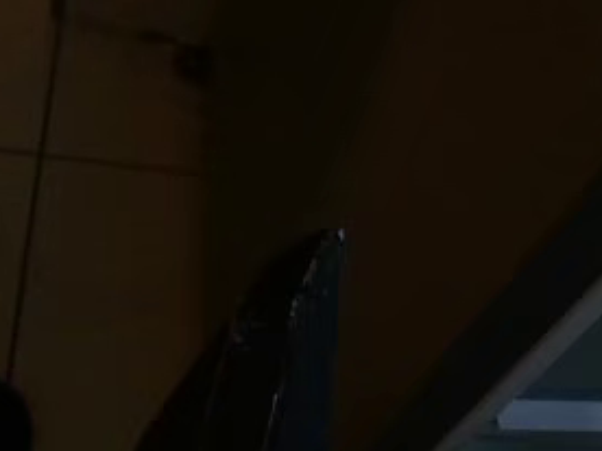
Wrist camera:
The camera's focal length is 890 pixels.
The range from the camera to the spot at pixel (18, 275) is 76.9cm.
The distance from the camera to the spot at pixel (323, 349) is 9.6cm.
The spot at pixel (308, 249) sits 10.1cm from the camera.
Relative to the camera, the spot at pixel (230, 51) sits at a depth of 77.5cm.
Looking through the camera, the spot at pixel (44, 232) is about 80.0cm away.
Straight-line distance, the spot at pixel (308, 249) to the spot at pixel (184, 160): 78.3cm.
